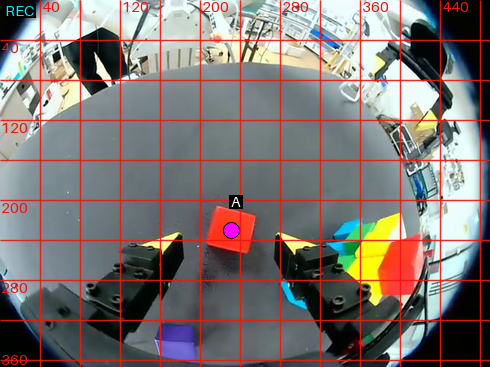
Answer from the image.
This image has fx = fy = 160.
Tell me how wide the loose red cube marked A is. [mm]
Close to 31 millimetres.
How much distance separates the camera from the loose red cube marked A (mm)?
110 millimetres.
